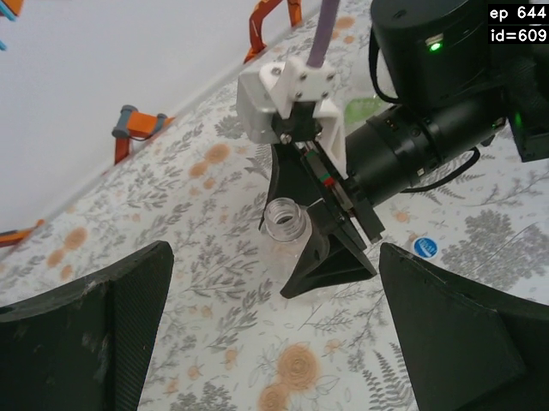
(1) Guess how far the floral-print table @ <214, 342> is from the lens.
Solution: 0.395 m
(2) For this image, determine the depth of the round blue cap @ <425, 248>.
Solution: 0.373 m
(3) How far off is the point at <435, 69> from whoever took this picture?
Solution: 0.179 m
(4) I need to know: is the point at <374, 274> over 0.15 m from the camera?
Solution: yes
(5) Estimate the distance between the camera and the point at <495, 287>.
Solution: 0.349 m
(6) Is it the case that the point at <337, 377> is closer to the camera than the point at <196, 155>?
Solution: yes
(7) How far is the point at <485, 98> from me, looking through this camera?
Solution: 0.207 m
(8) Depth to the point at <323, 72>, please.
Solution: 0.154 m
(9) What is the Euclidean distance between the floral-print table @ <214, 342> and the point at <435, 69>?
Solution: 0.355 m
